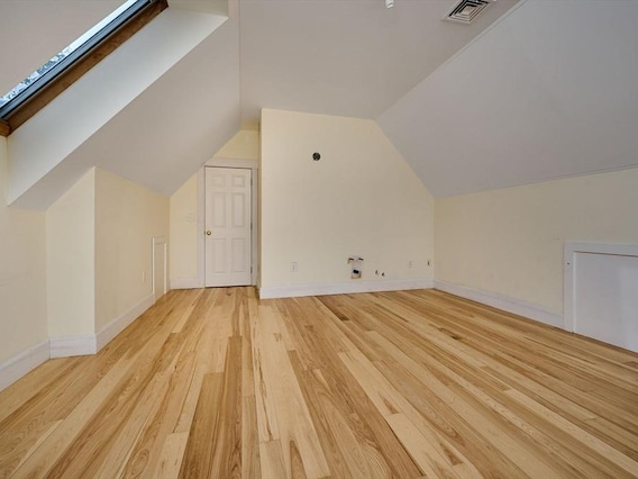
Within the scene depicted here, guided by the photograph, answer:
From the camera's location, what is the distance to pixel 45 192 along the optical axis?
1.57 meters

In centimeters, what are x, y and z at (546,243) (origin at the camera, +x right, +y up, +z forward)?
(212, -4, 244)

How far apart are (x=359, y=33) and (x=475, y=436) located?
2.53 metres

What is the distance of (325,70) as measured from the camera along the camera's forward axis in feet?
7.89

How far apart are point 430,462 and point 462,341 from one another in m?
1.27

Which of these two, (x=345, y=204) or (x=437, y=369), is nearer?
(x=437, y=369)

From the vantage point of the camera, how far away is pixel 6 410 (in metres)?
1.20

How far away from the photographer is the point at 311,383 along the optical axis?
1443 mm

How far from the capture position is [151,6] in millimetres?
1663

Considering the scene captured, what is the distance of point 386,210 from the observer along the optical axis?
3693mm

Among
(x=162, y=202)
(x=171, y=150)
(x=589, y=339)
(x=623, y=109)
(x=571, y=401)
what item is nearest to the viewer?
(x=571, y=401)

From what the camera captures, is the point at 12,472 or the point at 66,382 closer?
the point at 12,472

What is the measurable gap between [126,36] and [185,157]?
1.53m

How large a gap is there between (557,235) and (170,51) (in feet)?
11.2

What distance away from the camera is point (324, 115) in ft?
11.2

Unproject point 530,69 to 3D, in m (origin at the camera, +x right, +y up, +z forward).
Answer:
(1.52, 1.22, 1.87)

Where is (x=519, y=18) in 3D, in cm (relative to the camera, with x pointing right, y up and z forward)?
(132, 146, 172)

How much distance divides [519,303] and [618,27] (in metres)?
2.20

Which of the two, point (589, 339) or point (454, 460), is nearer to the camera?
point (454, 460)

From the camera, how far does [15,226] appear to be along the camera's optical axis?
4.79 feet

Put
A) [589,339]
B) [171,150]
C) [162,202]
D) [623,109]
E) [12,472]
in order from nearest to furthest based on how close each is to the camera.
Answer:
[12,472]
[623,109]
[589,339]
[171,150]
[162,202]

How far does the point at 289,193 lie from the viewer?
3336 millimetres

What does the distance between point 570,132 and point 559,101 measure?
0.87 feet
